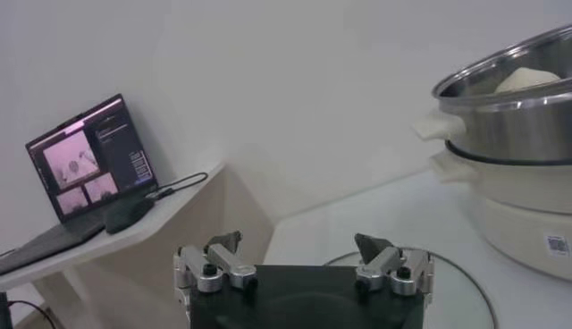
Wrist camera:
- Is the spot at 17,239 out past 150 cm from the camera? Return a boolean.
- false
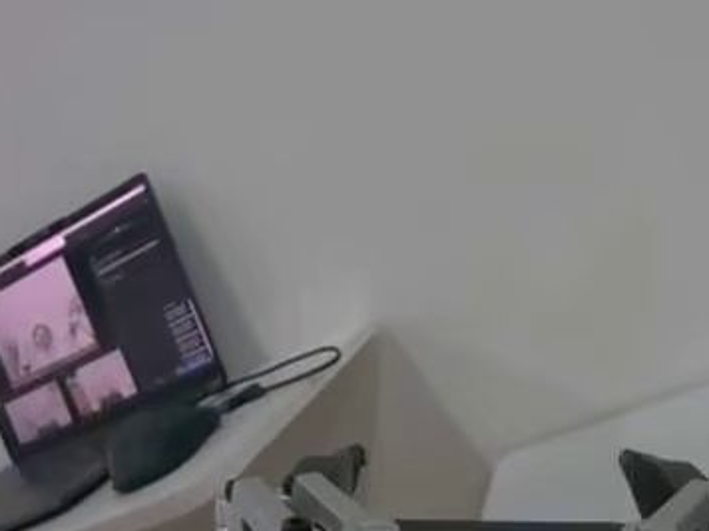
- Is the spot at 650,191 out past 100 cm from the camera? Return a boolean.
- false
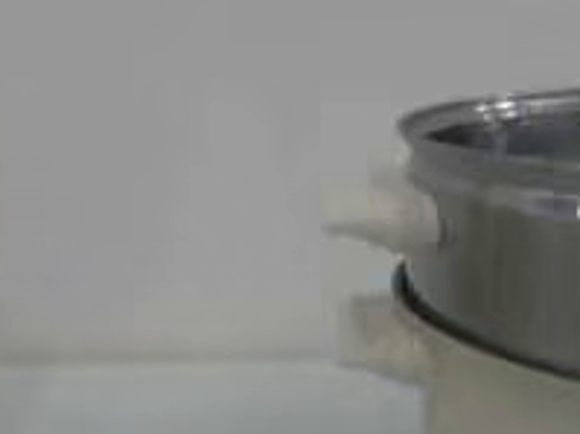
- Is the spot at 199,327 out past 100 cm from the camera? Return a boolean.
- false
